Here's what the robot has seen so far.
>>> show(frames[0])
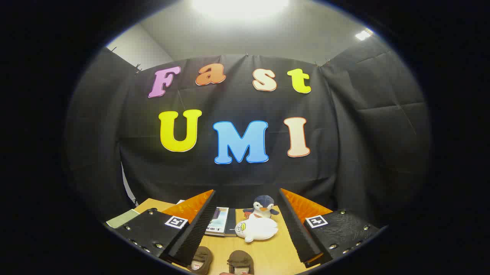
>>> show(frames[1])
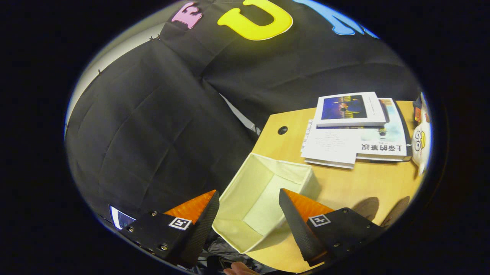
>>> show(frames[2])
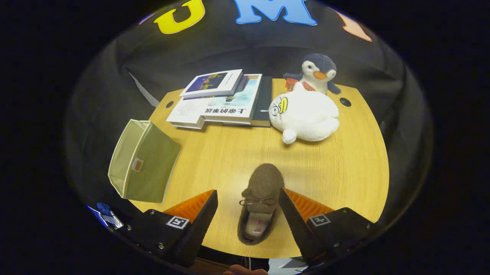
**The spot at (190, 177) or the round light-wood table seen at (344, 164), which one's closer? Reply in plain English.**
Of the round light-wood table seen at (344, 164) and the spot at (190, 177), the one in front from the camera's view is the round light-wood table seen at (344, 164).

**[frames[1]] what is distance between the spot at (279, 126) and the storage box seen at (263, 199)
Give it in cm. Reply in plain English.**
The 3D distance between the spot at (279, 126) and the storage box seen at (263, 199) comes to 44.8 centimetres.

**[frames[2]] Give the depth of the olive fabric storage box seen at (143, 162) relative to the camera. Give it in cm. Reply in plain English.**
The camera is separated from the olive fabric storage box seen at (143, 162) by 25.3 centimetres.

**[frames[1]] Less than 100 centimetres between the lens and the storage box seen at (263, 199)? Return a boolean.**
true

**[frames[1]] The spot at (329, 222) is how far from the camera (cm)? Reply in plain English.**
Looking through the camera, the spot at (329, 222) is about 5.5 centimetres away.

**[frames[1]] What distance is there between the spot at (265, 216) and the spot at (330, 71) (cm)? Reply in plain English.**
In the real scene, the spot at (265, 216) and the spot at (330, 71) are separated by 68.5 centimetres, point to point.

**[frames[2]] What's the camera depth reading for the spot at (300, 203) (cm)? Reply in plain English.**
The depth of the spot at (300, 203) is 10.1 centimetres.

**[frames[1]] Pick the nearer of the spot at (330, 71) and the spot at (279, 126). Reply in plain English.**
Comparing the spot at (330, 71) and the spot at (279, 126), the smaller distance from the camera belongs to the spot at (330, 71).

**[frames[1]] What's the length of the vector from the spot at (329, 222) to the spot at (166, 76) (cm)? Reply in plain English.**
As the crow flies, the spot at (329, 222) to the spot at (166, 76) is 104.2 centimetres.

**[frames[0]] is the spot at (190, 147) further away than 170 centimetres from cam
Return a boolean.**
false

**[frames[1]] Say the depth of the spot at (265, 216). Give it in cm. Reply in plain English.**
Seen from the camera, the spot at (265, 216) lies at a depth of 34.5 centimetres.

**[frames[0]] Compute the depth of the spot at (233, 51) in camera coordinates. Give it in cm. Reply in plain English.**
The depth of the spot at (233, 51) is 86.9 centimetres.

